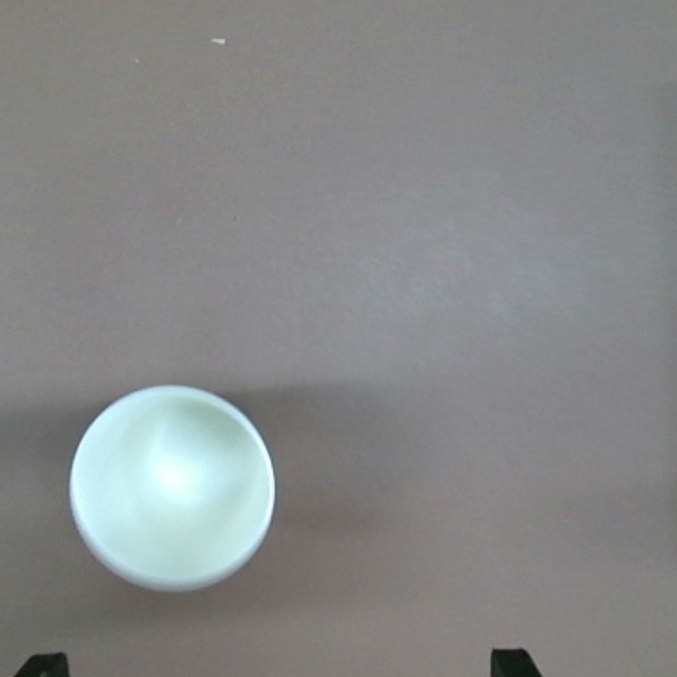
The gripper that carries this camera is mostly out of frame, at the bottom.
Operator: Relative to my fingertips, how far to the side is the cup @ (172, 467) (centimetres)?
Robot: Left: 5.9 cm
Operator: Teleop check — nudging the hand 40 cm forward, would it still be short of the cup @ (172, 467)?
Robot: No
